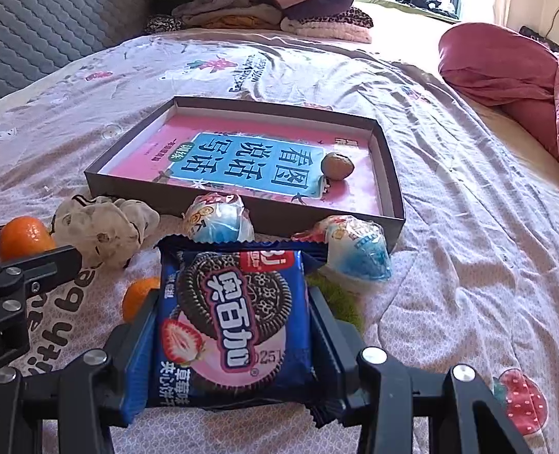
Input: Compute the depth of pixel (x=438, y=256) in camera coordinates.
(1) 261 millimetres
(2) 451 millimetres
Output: (1) 261 millimetres
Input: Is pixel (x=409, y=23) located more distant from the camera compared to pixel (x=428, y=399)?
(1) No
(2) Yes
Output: (2) Yes
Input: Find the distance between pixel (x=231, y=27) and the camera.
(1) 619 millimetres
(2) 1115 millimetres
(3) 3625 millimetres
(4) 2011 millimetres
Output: (2) 1115 millimetres
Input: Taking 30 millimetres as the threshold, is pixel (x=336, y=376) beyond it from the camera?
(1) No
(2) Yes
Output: (2) Yes
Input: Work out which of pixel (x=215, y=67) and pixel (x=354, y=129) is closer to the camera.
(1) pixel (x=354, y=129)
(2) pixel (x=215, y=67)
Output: (1) pixel (x=354, y=129)
